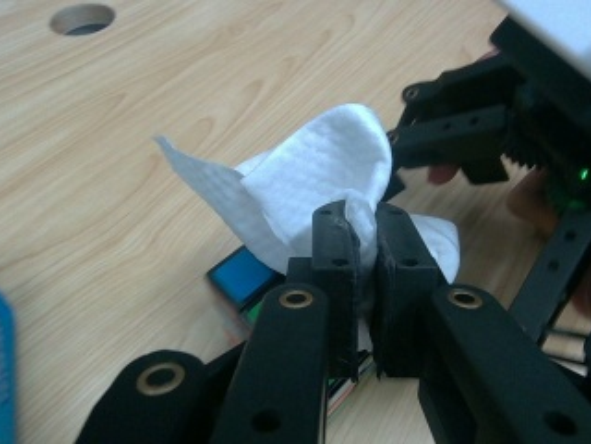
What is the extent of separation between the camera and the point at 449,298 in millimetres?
67

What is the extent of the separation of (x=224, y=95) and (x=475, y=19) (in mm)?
228

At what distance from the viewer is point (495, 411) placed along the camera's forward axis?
1.83 inches

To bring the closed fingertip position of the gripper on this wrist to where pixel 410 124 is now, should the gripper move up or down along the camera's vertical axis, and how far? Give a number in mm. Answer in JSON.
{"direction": "up", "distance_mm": 49}

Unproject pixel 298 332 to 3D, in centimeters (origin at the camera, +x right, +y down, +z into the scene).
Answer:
(0.1, 1.7, 6.3)

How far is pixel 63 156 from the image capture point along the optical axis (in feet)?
0.80

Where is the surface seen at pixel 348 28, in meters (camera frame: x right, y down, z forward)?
(0.043, -0.157, 0.323)

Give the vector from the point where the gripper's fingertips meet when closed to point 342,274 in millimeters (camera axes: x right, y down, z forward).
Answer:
(-8, 2, -39)

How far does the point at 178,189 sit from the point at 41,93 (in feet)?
0.44

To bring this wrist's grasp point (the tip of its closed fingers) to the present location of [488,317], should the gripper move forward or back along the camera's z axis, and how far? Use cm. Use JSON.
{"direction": "back", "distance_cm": 5.0}

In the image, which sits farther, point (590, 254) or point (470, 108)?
point (470, 108)

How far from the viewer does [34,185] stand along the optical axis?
0.757 feet

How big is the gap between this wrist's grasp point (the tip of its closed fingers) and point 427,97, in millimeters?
88

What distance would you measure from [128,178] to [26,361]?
103 millimetres

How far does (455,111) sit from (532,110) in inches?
1.43

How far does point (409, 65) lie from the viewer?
29.3 centimetres

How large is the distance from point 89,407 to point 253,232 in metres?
0.11

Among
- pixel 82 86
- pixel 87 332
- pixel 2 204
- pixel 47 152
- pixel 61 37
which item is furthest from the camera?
pixel 61 37

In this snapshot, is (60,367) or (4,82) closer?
(60,367)

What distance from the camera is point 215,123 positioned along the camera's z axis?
0.26m

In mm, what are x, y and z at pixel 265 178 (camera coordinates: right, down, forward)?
(-8, -12, 110)

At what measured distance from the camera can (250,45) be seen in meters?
0.31

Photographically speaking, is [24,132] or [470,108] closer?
[470,108]

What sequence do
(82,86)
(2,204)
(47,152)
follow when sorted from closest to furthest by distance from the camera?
1. (2,204)
2. (47,152)
3. (82,86)

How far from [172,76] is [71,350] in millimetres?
192

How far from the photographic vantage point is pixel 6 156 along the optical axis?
0.801 ft

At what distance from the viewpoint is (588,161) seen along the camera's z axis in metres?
0.12
